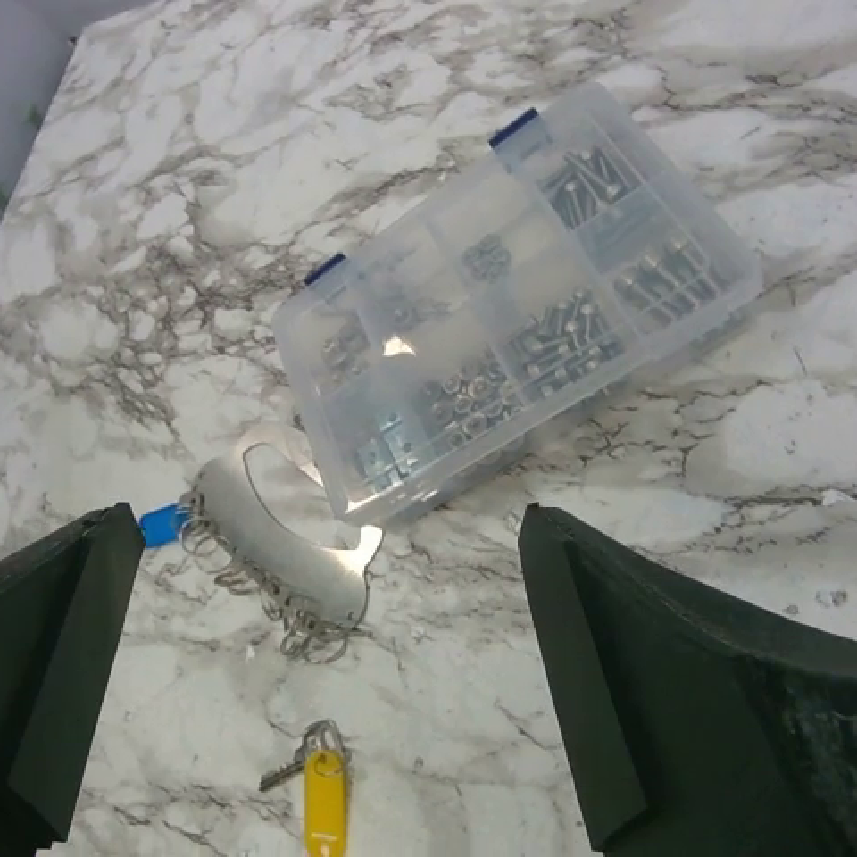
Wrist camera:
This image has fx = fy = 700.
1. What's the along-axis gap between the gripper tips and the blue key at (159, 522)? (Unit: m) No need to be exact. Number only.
0.16
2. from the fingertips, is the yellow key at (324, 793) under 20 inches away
Yes
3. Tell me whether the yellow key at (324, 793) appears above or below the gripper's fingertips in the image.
Below
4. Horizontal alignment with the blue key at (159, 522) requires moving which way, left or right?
left
